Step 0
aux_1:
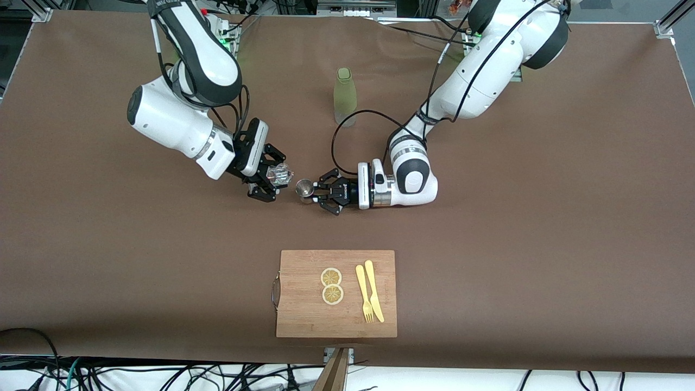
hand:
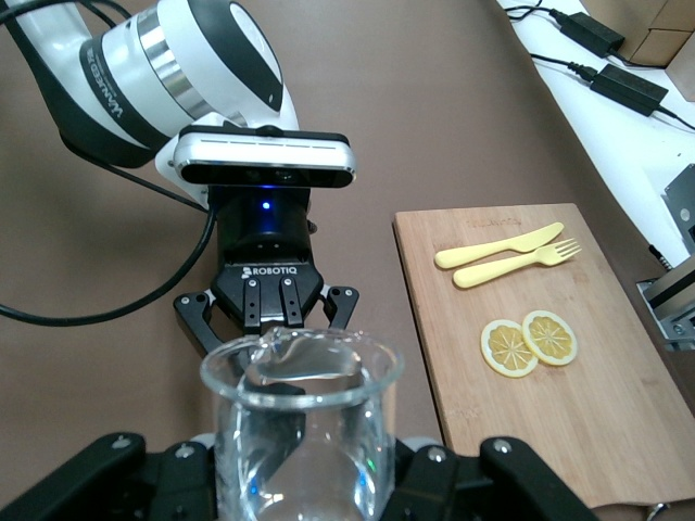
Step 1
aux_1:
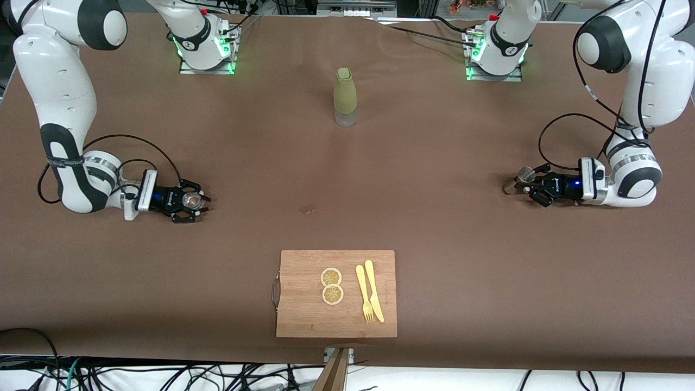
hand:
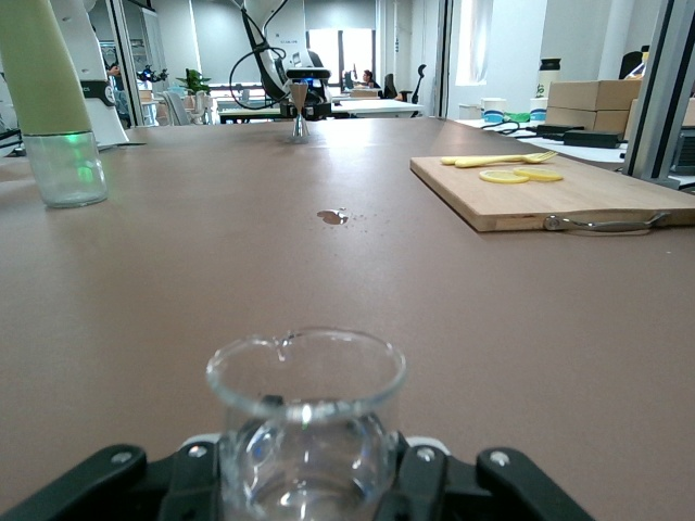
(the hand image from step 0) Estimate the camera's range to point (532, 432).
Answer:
About 14.7in.
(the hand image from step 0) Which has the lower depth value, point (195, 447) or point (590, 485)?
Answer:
Point (195, 447) sits closer.
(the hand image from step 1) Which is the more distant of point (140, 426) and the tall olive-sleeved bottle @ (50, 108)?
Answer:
My answer is the tall olive-sleeved bottle @ (50, 108).
